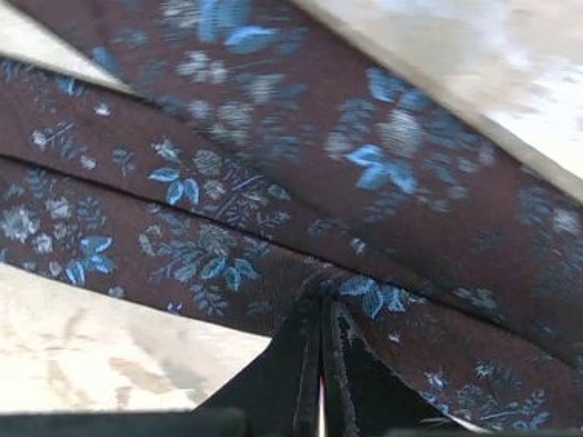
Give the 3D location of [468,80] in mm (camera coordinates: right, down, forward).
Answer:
(35, -27, 118)

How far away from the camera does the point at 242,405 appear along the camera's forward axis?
83 millimetres

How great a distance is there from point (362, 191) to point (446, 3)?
42mm

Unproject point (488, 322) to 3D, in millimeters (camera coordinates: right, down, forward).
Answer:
(48, 25, 145)

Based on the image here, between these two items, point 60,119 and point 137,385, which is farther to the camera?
point 137,385

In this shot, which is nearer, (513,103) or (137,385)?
(513,103)

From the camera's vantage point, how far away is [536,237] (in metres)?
0.13

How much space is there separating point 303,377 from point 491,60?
7.0cm

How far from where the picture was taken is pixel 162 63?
127mm

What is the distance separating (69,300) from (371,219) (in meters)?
0.09

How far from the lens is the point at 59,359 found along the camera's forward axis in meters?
0.18

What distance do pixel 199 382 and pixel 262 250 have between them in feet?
0.17

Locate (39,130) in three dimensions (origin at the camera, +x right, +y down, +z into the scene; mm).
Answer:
(-56, -20, 139)

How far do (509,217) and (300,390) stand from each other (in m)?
0.07

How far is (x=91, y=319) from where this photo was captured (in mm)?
168

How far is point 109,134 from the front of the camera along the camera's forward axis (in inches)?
5.43

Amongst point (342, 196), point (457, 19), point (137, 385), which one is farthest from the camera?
point (137, 385)

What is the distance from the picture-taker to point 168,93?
0.429ft

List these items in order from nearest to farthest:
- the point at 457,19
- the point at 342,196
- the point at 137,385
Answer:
the point at 457,19
the point at 342,196
the point at 137,385

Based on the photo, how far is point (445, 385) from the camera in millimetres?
149

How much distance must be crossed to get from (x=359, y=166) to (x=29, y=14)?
7.5cm

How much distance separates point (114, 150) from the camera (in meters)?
0.14
